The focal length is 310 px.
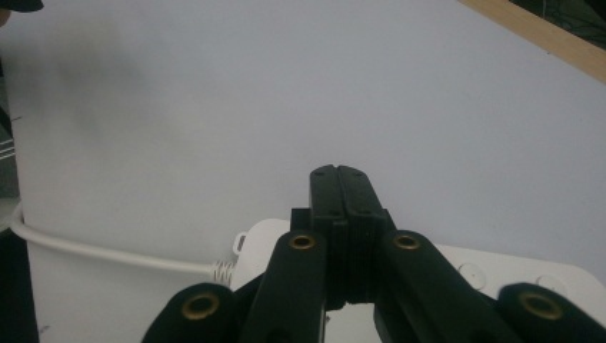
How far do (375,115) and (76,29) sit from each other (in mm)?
347

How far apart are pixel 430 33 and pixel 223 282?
35.2 cm

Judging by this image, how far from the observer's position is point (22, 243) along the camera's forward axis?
0.689 feet

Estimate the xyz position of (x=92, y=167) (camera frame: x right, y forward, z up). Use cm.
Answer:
(-16.7, 24.5, 0.3)

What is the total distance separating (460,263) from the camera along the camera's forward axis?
176 millimetres

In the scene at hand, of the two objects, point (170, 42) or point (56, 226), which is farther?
point (170, 42)

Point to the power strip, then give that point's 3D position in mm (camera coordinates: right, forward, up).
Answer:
(565, 286), at (144, 169, -63)

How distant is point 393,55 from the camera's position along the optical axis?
13.30 inches

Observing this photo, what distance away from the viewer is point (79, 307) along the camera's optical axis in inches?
7.33

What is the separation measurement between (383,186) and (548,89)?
0.719 feet

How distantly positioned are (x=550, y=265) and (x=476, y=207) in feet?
0.207

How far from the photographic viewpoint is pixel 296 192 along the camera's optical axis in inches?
9.30

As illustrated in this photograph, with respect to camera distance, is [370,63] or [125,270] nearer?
[125,270]

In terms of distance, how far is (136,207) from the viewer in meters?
0.226

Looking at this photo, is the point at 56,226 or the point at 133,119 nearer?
the point at 56,226

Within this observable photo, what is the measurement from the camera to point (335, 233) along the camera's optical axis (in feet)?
0.236

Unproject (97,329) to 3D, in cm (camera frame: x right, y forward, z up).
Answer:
(-11.9, 18.0, -9.2)

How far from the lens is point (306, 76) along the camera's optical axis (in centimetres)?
31.4
